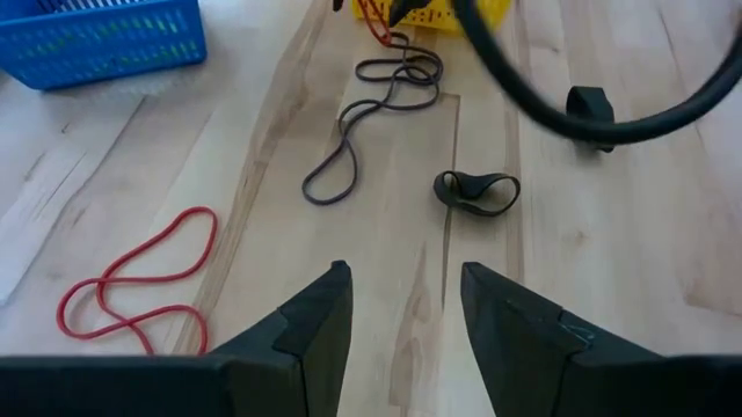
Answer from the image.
- the blue basket at (75, 42) left or right of hand: left
- the yellow basket at (434, 19) left or right of hand: right
- Cam view up-or-down from the gripper's centerline for the yellow basket at (434, 19): up
